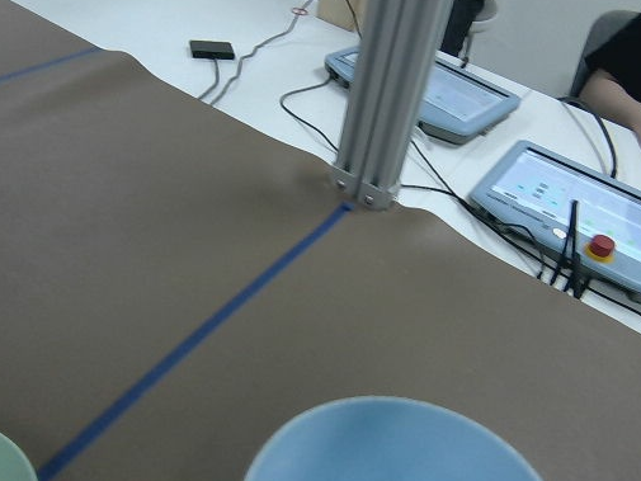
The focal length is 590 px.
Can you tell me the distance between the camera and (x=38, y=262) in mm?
482

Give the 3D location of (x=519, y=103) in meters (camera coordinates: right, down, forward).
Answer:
(0.340, -0.234, 0.989)

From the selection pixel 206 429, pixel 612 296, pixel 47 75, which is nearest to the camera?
pixel 206 429

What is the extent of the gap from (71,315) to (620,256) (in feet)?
2.01

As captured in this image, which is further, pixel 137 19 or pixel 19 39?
pixel 137 19

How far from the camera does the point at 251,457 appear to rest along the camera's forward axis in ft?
1.25

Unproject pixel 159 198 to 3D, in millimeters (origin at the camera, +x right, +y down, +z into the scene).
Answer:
(-154, -40, 564)

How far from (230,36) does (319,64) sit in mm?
156

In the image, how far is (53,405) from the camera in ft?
1.28

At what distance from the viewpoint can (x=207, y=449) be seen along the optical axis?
37.9 centimetres

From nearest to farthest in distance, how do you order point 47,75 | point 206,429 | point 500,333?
point 206,429
point 500,333
point 47,75

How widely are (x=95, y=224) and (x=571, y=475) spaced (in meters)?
0.43

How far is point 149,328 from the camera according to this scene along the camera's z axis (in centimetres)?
44.6

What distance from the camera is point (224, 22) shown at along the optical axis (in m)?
1.00

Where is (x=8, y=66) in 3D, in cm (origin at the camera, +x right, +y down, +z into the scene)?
(-37.7, -21.1, 71.3)

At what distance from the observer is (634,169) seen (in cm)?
90.9

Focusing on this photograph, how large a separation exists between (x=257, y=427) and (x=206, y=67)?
0.63 metres

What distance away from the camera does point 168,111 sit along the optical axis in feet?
2.26

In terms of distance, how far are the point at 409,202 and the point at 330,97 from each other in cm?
23.0

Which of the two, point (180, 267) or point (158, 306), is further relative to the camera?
point (180, 267)

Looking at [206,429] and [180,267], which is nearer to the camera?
[206,429]

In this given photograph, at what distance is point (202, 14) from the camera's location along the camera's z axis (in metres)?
1.01

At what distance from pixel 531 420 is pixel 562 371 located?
0.06 metres
